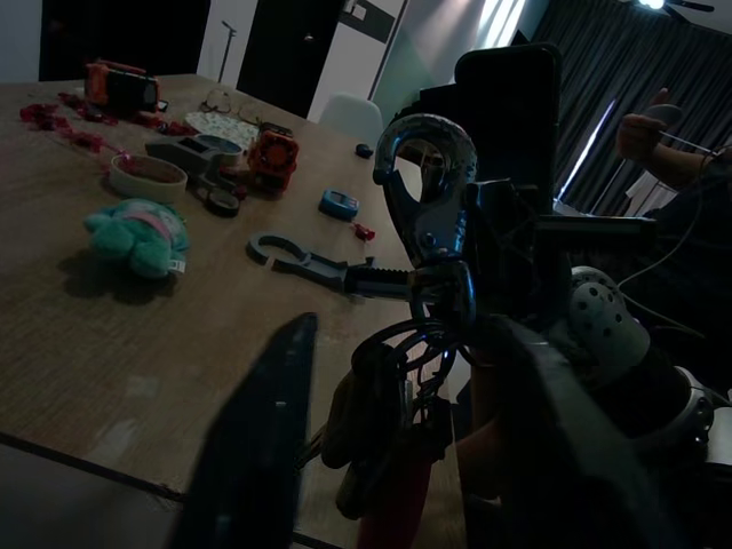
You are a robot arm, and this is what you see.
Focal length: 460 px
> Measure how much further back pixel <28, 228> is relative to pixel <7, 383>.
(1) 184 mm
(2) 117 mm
2
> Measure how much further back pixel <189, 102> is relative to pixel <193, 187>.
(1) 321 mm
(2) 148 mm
1
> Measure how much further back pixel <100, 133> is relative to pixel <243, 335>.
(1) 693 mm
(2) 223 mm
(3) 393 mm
2
